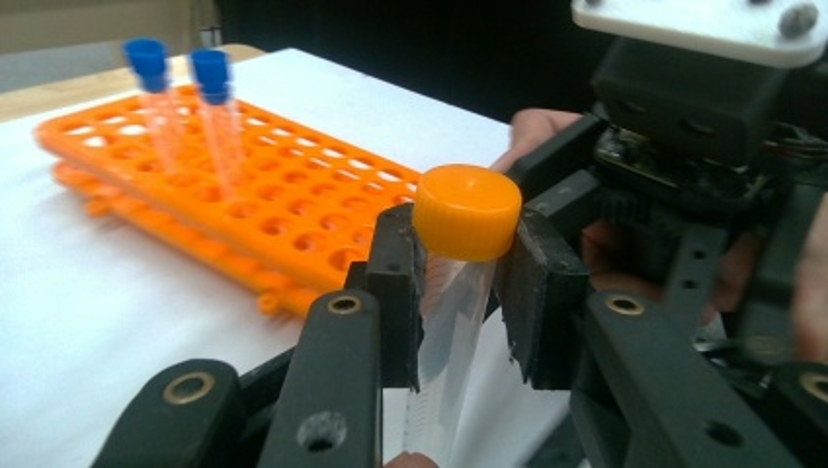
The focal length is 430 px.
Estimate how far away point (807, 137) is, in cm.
11.7
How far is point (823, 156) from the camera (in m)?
0.118
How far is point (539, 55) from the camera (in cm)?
99.2
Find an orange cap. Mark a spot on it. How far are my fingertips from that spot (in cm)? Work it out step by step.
Where the fingertips would meet: at (451, 241), depth ≈ 11.2 cm
Orange cap: at (465, 207), depth ≈ 8.7 cm
Ahead = object depth - fingertip depth = 8.7 - 11.2 = -2.5 cm
Right of the fingertips ≈ 0.1 cm
Down from the fingertips ≈ -0.7 cm
Straight-line distance = sqrt(ahead^2 + right^2 + down^2) = sqrt((-2.5)^2 + 0.1^2 + (-0.7)^2) = 2.6 cm
